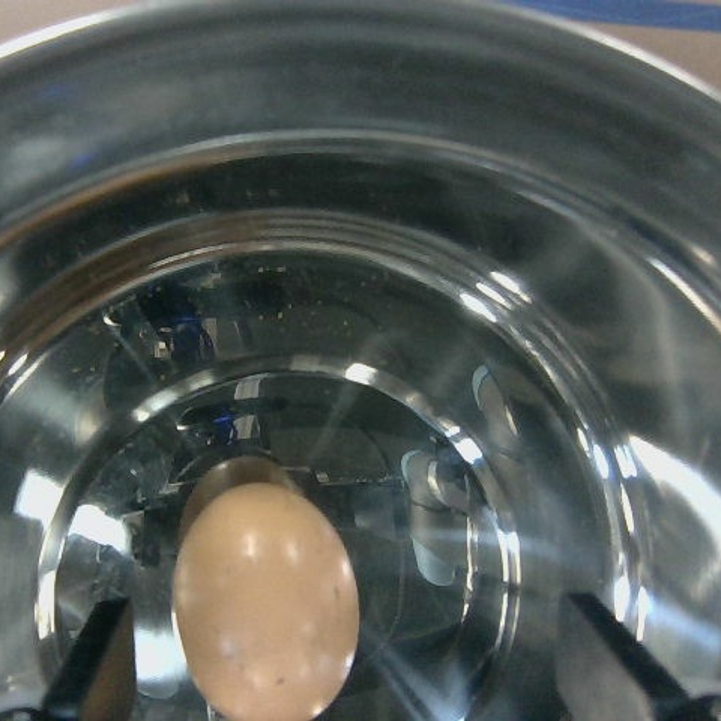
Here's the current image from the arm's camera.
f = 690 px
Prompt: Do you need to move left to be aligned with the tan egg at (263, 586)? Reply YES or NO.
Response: YES.

